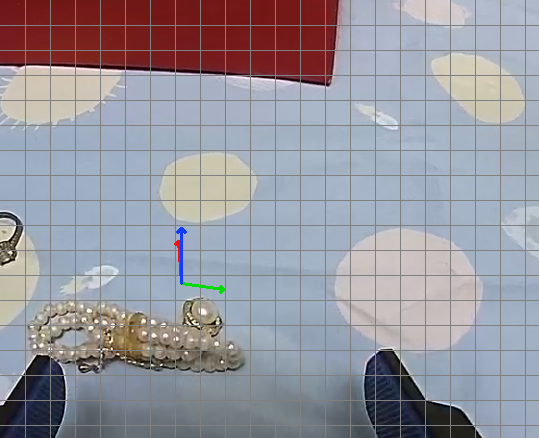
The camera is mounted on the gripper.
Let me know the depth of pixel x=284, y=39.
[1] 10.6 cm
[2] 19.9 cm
2

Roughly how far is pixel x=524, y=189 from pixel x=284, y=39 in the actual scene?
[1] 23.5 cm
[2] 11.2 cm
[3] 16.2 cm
2

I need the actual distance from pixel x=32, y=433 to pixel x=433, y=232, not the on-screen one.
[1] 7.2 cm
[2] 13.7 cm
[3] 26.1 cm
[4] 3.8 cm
2

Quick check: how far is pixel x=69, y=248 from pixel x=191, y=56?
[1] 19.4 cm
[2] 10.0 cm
2

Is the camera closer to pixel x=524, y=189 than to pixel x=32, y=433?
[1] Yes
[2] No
2

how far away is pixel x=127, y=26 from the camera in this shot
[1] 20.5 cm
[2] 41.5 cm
1

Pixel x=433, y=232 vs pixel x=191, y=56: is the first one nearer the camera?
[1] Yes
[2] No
1

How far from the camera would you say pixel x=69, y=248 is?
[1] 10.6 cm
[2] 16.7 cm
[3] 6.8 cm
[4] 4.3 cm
2

